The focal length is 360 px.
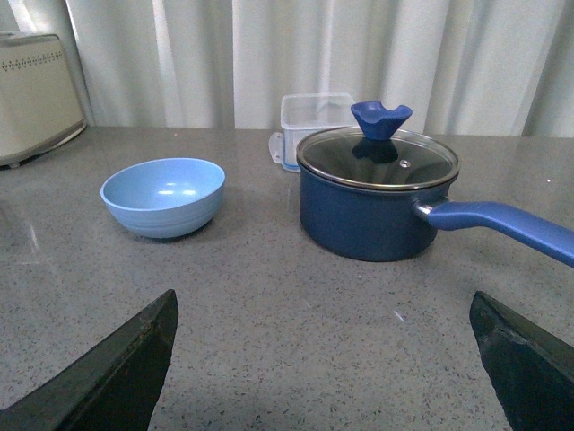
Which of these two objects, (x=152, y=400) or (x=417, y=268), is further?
(x=417, y=268)

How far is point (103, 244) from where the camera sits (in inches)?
15.45

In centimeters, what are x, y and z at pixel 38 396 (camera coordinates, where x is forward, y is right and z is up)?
(6.2, -4.4, -3.1)

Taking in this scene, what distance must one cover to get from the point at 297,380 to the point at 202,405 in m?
0.066

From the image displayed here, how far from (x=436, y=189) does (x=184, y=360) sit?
0.257 metres

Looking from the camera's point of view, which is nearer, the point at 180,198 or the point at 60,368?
the point at 60,368

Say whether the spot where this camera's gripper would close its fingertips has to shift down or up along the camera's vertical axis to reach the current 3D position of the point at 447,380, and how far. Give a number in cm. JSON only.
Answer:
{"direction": "down", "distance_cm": 9.0}

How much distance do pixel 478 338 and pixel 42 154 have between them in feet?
2.432

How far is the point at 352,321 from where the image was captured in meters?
0.296

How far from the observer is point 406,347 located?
0.274 m

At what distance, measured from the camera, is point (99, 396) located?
0.065 metres

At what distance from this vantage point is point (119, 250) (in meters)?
0.384

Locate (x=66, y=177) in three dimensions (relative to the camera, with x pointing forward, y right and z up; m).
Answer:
(0.550, -0.343, 0.066)

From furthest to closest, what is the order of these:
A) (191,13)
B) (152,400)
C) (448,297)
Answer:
1. (191,13)
2. (448,297)
3. (152,400)

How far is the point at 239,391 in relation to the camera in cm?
24.3

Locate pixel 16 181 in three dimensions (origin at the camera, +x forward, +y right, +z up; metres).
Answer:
(0.539, -0.413, 0.058)

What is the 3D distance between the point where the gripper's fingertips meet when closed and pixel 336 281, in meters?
0.245

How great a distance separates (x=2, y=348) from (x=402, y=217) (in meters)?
0.347

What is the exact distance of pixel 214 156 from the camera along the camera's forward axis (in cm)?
62.0

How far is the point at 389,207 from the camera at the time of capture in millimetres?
324

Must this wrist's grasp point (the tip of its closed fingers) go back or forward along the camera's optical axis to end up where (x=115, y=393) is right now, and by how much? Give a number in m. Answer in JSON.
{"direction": "back", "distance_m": 0.030}

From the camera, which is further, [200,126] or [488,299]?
[200,126]

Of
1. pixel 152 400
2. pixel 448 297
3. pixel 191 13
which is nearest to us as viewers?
pixel 152 400

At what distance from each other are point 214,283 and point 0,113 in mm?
467

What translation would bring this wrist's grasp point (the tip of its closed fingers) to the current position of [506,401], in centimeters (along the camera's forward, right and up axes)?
(-1.4, 4.5, -2.2)

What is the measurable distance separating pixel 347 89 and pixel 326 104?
5.1cm

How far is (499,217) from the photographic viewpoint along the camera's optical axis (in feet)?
0.855
